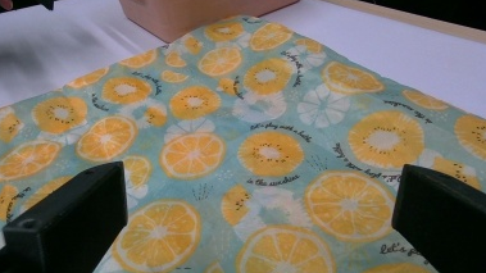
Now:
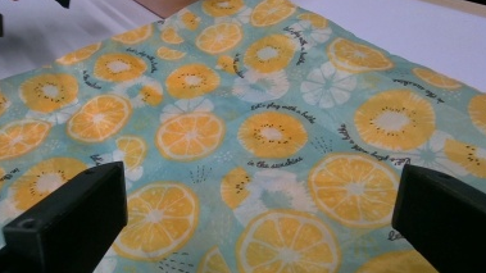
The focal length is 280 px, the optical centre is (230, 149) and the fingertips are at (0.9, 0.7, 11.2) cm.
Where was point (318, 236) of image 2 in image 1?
[314, 250]
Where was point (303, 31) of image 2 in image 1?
[299, 55]
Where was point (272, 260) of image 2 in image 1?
out of view
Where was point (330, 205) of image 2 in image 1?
[325, 220]
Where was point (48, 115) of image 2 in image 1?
[58, 136]
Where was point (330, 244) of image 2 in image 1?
[325, 257]
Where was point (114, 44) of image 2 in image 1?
[121, 68]
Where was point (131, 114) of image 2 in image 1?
[136, 135]
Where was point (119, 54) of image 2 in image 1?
[126, 77]
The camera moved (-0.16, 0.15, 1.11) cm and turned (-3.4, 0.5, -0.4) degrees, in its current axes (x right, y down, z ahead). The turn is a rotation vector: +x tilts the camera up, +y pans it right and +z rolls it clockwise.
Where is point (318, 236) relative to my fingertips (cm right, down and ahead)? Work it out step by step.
In image 1: (314, 250)
Lens distortion: small
Without the rotation = (314, 250) rotated by (3.4, -0.5, 0.4) degrees = (309, 232)
Shift in x = 309 - 318 = -9 px, too small to triangulate
Estimated depth: about 14.6 cm
Right of the camera = (x - centre x) * depth / focal length = (318 - 230) * 14.6 / 280 = 4.6 cm
Down from the camera = (y - centre y) * depth / focal length = (236 - 149) * 14.6 / 280 = 4.5 cm
Offset = (right, down, depth) - fingertips = (4.6, 4.5, 14.6) - (0.9, 0.7, 11.2) = (3.7, 3.8, 3.4) cm
If I closed now, would that point be between the fingertips? no
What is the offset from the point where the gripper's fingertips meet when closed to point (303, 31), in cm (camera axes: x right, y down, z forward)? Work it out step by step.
In image 1: (299, 55)
Lens distortion: small
Without the rotation = (299, 55) rotated by (3.4, -0.5, 0.4) degrees = (299, 37)
Shift in y = 37 - 31 = 6 px, too small to triangulate
Estimated depth: about 26.2 cm
Right of the camera: about 6.9 cm
Down from the camera: about -11.2 cm
Offset = (right, down, depth) - fingertips = (6.9, -11.2, 26.2) - (0.9, 0.7, 11.2) = (6.0, -11.9, 15.0) cm
If I closed now, would that point be between the fingertips? no
